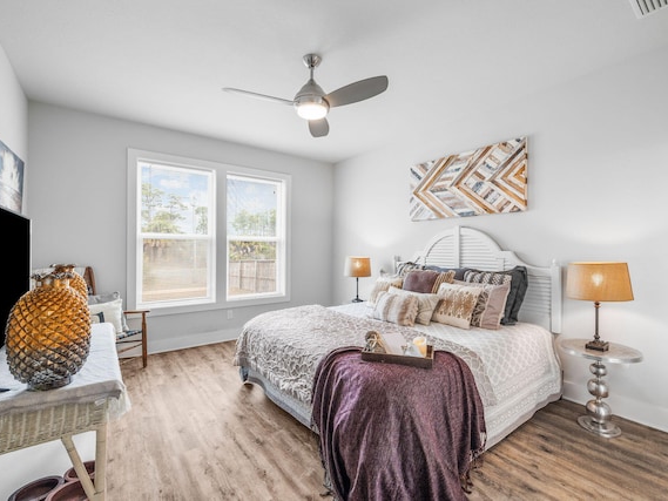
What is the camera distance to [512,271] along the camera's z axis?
2.95 m

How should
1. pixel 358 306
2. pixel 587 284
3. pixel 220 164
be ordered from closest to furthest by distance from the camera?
1. pixel 587 284
2. pixel 358 306
3. pixel 220 164

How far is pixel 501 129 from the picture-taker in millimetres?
3277

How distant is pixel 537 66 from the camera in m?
2.58

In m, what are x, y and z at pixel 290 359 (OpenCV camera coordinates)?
(-0.28, 0.73, 2.31)

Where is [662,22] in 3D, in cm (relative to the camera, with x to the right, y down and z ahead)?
(207, -143, 209)

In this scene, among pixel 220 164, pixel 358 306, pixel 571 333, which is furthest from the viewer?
pixel 220 164

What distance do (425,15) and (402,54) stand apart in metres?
0.42

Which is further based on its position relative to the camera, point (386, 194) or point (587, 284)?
point (386, 194)

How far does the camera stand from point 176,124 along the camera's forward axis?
3.97 m

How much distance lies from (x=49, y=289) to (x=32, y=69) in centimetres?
279

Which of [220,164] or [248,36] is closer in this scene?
[248,36]

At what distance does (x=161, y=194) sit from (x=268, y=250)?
1545 mm

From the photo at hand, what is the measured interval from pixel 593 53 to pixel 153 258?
15.2 feet

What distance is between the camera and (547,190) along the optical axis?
2.97 meters

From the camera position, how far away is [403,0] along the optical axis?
6.37 feet

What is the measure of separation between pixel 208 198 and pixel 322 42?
2748 millimetres

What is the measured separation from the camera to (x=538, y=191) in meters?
3.03

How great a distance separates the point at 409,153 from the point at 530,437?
125 inches

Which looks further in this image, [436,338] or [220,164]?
[220,164]

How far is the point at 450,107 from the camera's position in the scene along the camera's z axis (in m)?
3.38

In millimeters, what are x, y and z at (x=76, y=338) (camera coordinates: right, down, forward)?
(-770, 265, 1073)

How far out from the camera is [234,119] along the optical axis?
374 centimetres
